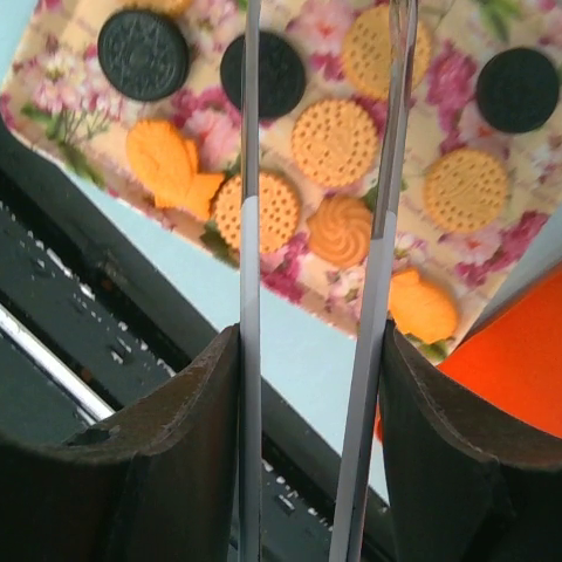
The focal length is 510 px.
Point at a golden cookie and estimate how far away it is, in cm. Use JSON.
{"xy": [333, 139], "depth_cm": 27.9}
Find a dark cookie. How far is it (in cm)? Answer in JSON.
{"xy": [143, 52], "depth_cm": 26.0}
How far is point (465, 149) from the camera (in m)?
0.28
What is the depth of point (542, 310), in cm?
31.9
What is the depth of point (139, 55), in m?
0.26
